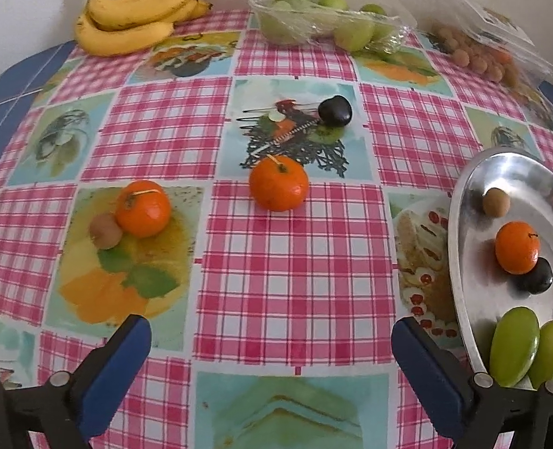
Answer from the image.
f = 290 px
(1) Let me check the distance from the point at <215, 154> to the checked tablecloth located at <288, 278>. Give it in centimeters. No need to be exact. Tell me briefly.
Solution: I get 11 centimeters.
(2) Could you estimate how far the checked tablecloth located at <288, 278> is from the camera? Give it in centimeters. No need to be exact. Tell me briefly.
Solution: 18 centimeters.
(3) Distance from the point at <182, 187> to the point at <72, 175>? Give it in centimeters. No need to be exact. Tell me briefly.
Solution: Somewhere around 12 centimeters.
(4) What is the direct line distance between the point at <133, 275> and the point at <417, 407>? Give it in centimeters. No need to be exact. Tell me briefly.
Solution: Close to 20 centimeters.
